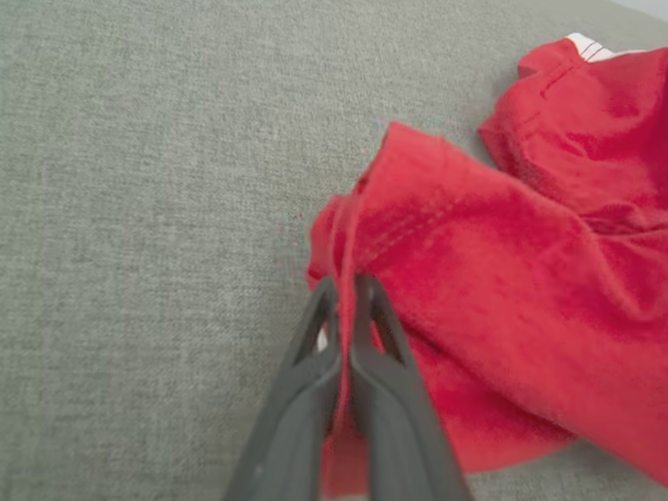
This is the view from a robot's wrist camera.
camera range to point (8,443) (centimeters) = 9.5
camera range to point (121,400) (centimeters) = 10.5
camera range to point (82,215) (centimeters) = 12.1
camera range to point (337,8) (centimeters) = 20.4
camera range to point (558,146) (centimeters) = 17.9
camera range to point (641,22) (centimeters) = 35.3
